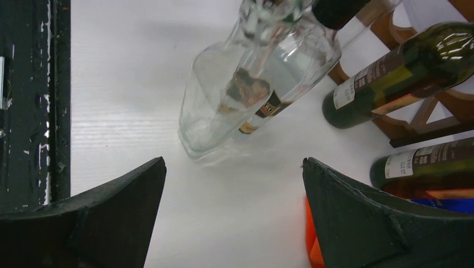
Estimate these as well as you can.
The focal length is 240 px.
(1) On which side of the gripper does the orange cloth seen at (313, 249) appear in the picture, right or left?
[A] left [B] right
Solution: [B]
(2) If the dark green wine bottle seen at (429, 65) stays put, which way does the orange cloth seen at (313, 249) go to reach it, right or left?
[A] right [B] left
Solution: [A]
(3) Does a forward move of 0.07 meters take the gripper's fingertips past the dark green wine bottle seen at (429, 65)?
[A] No [B] Yes
Solution: [A]
(4) The orange cloth seen at (313, 249) stays where it is. Does the dark green wine bottle seen at (429, 65) need to move up or down in the image to get there?
[A] down [B] up
Solution: [A]
